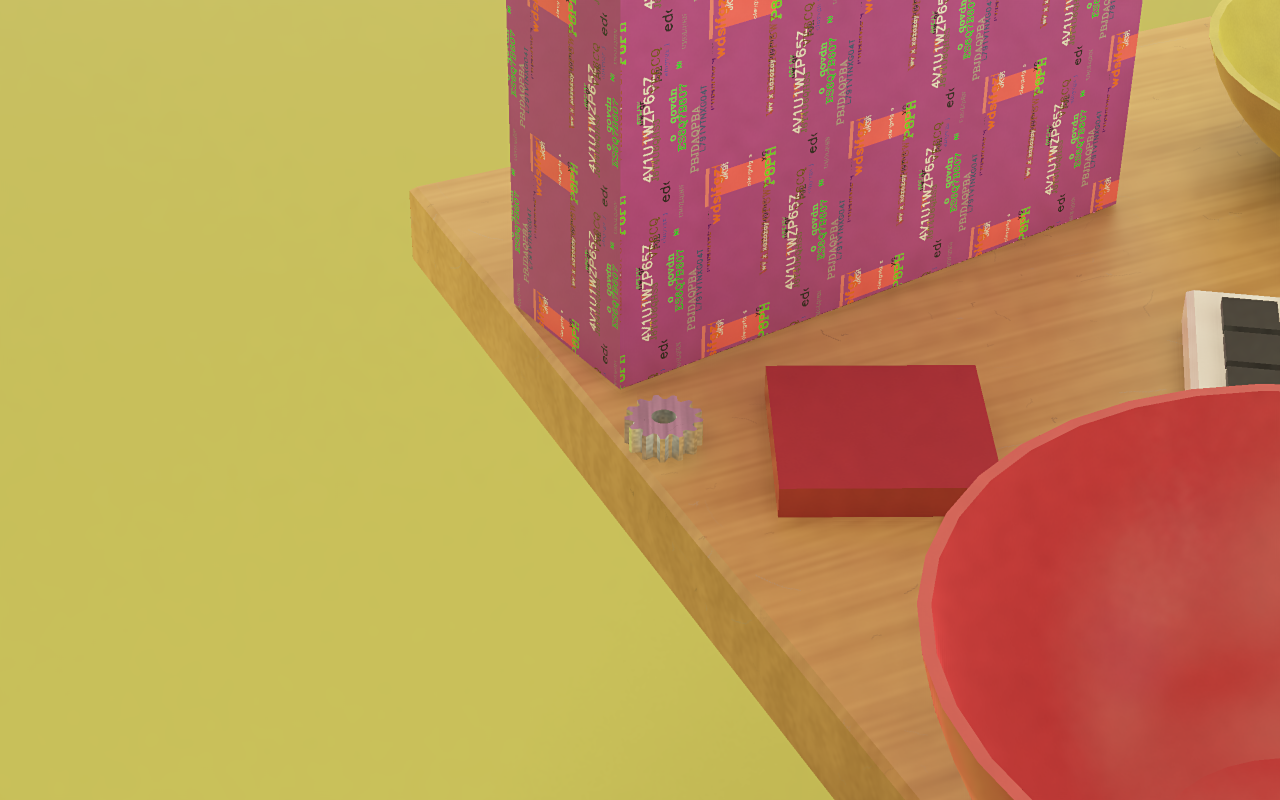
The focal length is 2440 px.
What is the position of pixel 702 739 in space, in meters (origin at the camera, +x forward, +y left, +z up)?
(1.658, -0.043, -0.231)

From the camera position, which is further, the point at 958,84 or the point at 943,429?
the point at 958,84

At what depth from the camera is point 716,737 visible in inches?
65.36

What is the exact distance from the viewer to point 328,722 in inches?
65.76

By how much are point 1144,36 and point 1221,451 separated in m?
0.360

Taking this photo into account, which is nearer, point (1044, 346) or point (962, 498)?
point (962, 498)

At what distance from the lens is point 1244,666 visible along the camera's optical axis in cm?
58.0

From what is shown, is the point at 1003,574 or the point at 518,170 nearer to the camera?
the point at 1003,574

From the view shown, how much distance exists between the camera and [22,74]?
2.498 m

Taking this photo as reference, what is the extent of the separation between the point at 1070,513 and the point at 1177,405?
0.120 ft

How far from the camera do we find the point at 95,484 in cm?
190.1

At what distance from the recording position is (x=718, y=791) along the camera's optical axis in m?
1.616

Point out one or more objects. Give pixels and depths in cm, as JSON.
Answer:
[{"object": "tile", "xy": [875, 438], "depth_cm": 66.7}]

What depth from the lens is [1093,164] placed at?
77.9 cm

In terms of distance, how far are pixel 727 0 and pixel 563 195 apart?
77 millimetres

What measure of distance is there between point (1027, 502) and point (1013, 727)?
52mm

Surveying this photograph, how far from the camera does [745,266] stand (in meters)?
0.709

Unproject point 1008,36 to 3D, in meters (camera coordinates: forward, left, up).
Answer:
(0.728, -0.110, 0.109)
